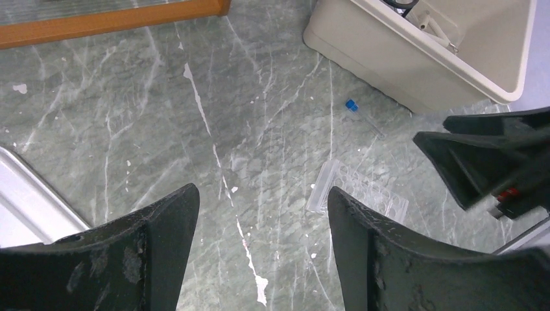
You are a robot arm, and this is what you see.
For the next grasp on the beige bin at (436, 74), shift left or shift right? Right
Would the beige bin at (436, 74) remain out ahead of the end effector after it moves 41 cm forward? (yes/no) No
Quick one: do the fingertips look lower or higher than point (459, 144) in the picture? Lower
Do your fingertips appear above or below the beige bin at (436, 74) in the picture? Below
